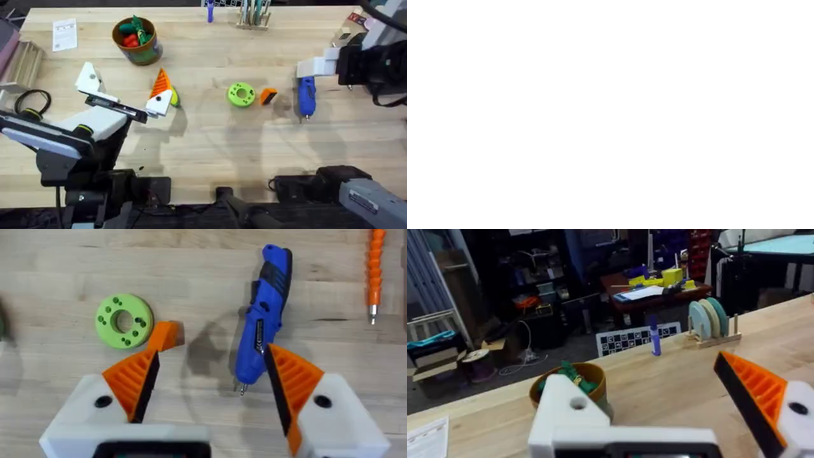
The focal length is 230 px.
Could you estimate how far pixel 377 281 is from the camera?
1.110ft

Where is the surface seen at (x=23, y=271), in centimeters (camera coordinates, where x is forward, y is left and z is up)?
(39.5, 31.1, 11.8)

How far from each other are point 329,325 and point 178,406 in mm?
272

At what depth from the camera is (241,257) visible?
36.6 centimetres

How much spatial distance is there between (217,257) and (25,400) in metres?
0.413

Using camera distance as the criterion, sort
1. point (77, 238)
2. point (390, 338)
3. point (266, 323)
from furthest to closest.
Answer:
point (77, 238), point (390, 338), point (266, 323)

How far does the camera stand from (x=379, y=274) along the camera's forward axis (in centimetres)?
34.2

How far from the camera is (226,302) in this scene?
0.371 m

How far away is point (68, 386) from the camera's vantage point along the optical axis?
399 mm

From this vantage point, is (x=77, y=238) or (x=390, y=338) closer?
(x=390, y=338)

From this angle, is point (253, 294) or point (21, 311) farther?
point (21, 311)

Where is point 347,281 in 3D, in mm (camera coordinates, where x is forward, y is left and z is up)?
(355, -216, 89)

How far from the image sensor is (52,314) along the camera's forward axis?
39.5cm

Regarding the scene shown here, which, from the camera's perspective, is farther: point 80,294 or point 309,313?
point 80,294

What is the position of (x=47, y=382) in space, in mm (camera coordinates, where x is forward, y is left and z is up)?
(402, 274, -73)

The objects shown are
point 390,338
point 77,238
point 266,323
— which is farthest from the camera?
point 77,238

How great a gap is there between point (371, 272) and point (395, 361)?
141mm

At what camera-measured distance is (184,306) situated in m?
0.376

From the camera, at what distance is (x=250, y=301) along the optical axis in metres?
0.365

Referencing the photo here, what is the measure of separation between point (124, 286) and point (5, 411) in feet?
1.015

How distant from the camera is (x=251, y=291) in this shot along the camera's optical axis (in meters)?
0.367

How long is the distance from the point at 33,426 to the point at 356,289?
0.586 m

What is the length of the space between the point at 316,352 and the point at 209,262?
0.721ft
